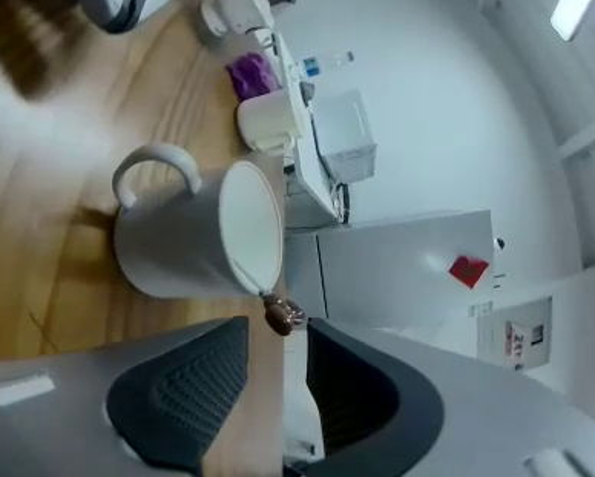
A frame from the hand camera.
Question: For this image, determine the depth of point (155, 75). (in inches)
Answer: 6.5 inches

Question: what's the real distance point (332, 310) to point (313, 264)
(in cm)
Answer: 23.9 centimeters

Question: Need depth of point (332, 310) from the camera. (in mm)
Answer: 1093 millimeters

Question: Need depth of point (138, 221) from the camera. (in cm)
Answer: 11.4 centimeters

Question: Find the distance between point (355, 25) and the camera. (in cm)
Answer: 154.3 centimeters

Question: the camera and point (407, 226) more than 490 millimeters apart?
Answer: yes

